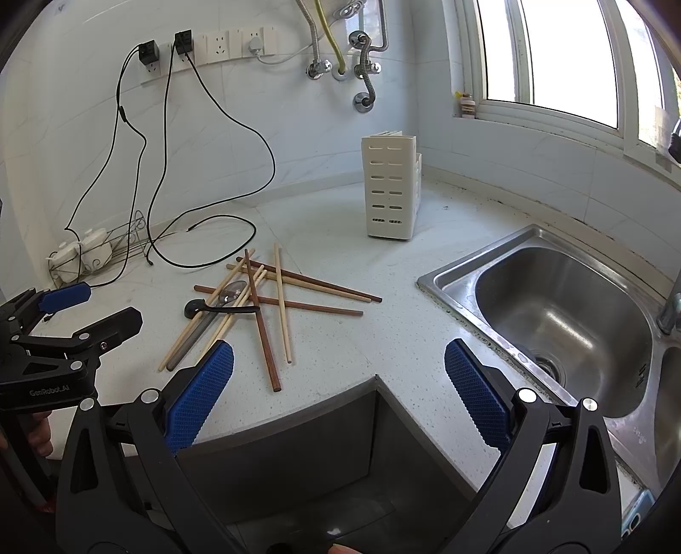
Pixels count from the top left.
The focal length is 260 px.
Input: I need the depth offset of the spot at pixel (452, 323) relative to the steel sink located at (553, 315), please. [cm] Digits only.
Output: -14.1
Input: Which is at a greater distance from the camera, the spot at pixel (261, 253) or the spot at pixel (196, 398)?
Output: spot at pixel (261, 253)
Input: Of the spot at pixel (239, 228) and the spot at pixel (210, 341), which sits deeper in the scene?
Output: spot at pixel (239, 228)
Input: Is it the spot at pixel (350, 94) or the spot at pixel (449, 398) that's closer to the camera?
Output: spot at pixel (449, 398)
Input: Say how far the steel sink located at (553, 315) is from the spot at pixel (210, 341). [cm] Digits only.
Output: 60.8
